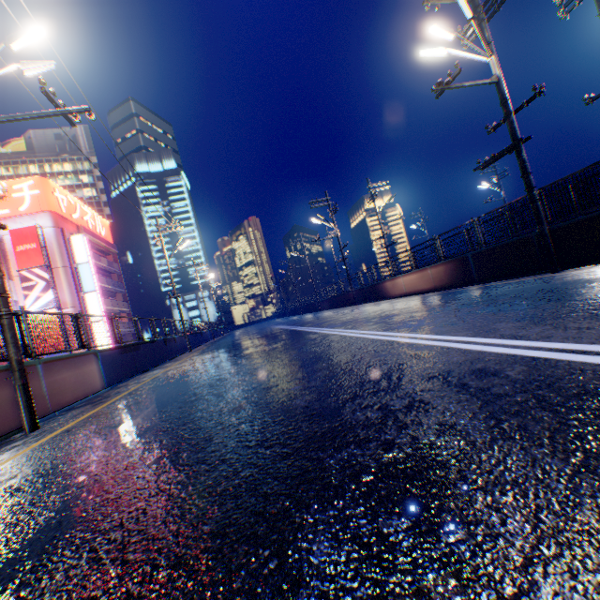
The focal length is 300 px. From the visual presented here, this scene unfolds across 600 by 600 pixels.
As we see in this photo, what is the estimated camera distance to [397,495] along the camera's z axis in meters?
1.32

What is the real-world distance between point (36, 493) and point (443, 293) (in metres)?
12.7

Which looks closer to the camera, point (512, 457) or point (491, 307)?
point (512, 457)

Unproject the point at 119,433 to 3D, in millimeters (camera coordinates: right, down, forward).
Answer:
(-2216, 1640, 3684)

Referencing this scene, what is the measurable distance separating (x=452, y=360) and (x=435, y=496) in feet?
6.74

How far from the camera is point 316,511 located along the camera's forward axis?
4.44ft

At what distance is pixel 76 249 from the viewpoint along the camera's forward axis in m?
34.5

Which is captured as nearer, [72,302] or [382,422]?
[382,422]

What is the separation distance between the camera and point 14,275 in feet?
104

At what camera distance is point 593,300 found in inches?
158

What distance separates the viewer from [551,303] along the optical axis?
15.0ft

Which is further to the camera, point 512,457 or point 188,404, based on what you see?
point 188,404

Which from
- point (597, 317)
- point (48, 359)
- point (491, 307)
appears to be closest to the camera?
point (597, 317)

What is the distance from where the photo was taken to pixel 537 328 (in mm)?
3375

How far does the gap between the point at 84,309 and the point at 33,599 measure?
39.5 m

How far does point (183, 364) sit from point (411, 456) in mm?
11660

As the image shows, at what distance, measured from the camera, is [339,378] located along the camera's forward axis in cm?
351

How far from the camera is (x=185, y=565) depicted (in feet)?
4.06

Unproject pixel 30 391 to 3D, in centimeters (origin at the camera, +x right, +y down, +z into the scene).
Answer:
(-504, 171, 561)

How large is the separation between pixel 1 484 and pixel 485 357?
4.86 meters

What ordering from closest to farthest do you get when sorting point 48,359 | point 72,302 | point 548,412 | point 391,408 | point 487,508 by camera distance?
point 487,508
point 548,412
point 391,408
point 48,359
point 72,302

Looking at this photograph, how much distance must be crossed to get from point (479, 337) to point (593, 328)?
1021 millimetres

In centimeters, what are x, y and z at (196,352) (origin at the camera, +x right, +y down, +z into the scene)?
(-650, 326, 1881)
